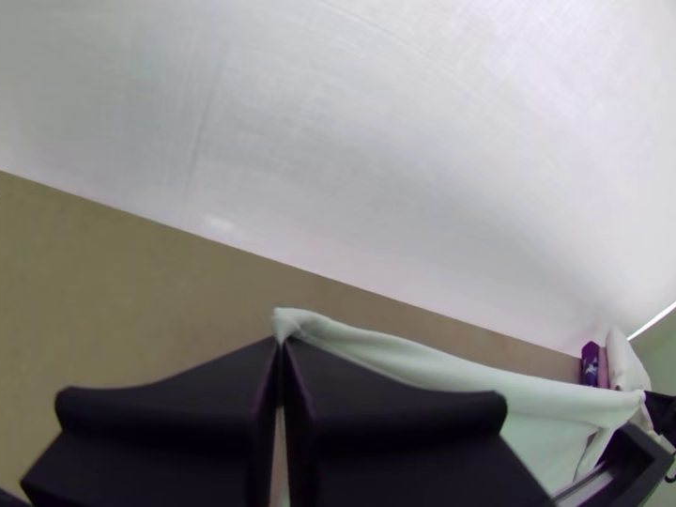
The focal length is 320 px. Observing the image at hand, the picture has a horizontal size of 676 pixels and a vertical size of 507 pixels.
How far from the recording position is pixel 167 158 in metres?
0.224

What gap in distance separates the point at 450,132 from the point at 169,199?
239 mm

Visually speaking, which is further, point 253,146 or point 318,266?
point 318,266

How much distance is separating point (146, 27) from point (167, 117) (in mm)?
73

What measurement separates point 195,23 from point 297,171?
136mm

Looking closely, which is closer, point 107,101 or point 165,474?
point 165,474

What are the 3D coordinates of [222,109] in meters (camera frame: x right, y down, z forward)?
(-0.077, -0.102, 0.199)

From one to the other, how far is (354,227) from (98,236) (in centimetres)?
22.0

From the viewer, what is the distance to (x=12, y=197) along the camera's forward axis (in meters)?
0.168

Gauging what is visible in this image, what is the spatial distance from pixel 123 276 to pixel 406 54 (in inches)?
9.69

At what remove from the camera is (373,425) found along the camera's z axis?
3.9cm

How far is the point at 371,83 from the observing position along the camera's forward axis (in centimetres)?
19.2

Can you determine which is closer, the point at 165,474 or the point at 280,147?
the point at 165,474

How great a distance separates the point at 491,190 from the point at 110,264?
1.042ft

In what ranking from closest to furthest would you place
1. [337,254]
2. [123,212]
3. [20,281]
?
[20,281], [123,212], [337,254]

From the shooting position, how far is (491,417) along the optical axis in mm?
42

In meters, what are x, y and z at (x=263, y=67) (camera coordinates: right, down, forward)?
(-0.043, -0.120, 0.179)

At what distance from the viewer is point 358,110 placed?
0.684ft

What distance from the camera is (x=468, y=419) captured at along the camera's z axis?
0.135ft

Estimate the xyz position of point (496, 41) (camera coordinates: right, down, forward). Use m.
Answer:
(0.113, -0.139, 0.164)

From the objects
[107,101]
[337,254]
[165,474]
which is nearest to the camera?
[165,474]

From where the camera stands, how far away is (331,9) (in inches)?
6.02

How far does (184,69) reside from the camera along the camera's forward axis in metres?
0.172
